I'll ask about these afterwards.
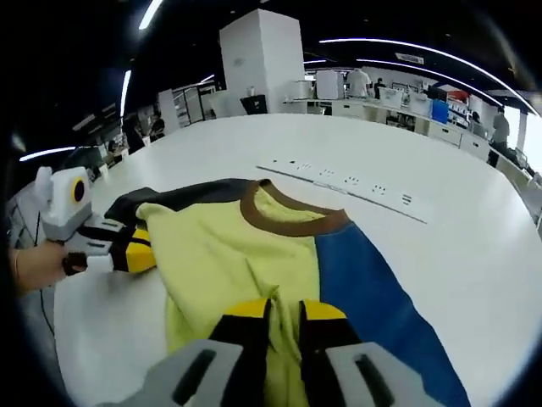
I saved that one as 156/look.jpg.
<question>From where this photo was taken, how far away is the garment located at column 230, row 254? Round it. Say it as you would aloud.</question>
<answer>Sixteen centimetres</answer>
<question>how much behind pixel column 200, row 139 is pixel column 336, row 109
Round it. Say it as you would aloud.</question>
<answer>One hundred thirteen centimetres</answer>
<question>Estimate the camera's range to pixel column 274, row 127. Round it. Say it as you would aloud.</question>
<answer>Sixty-one centimetres</answer>
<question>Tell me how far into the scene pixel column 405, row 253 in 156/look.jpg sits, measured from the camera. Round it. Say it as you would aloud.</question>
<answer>Fourteen centimetres</answer>
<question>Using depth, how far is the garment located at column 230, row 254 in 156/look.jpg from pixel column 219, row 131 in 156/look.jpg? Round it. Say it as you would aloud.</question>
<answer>Seventy-three centimetres</answer>
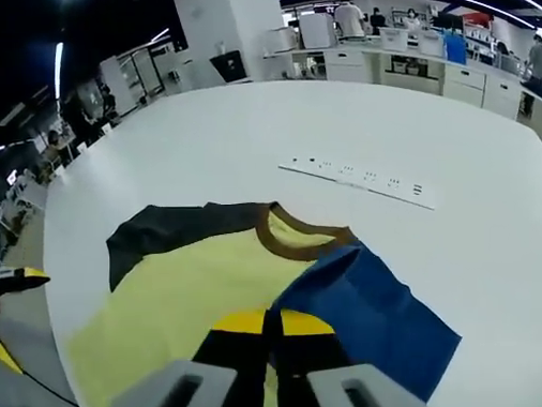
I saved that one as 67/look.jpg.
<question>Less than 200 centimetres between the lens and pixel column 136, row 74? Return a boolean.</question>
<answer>False</answer>
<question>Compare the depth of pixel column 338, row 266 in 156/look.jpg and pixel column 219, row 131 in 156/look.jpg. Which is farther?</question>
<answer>Pixel column 219, row 131 in 156/look.jpg</answer>
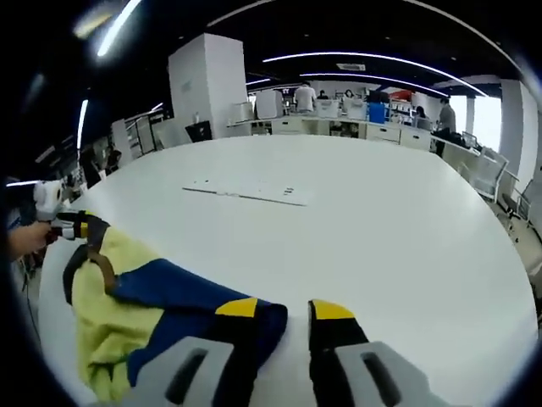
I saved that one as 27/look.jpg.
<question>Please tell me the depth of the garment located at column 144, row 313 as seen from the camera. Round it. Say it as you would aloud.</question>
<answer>Twelve centimetres</answer>
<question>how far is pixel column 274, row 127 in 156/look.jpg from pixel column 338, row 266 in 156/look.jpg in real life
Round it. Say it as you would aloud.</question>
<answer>Sixty-one centimetres</answer>
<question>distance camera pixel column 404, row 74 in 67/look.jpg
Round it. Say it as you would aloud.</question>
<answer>Three hundred twenty-seven centimetres</answer>
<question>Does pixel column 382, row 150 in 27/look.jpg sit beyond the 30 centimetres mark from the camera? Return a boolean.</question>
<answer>True</answer>
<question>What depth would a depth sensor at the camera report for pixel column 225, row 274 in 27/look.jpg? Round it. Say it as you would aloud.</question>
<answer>Seventeen centimetres</answer>
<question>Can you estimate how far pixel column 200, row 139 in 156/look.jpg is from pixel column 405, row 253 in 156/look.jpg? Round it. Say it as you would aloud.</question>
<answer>Seventy-nine centimetres</answer>
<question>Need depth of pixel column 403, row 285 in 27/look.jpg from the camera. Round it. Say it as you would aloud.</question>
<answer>Thirteen centimetres</answer>
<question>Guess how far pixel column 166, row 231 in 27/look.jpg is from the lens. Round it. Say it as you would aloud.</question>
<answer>Twenty-four centimetres</answer>
